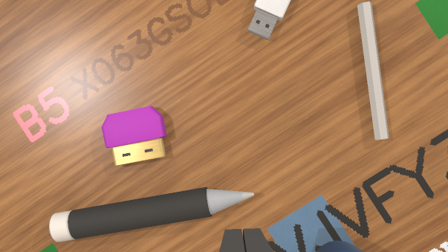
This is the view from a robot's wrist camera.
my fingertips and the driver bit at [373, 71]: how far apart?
11.4 centimeters.
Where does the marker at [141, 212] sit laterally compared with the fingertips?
4.8 centimeters to the left.
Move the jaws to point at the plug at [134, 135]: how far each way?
5.2 centimeters to the left / 1.9 centimeters up.
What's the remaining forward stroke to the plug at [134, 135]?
6.8 centimeters.
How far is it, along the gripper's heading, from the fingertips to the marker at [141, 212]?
4.9 centimeters.
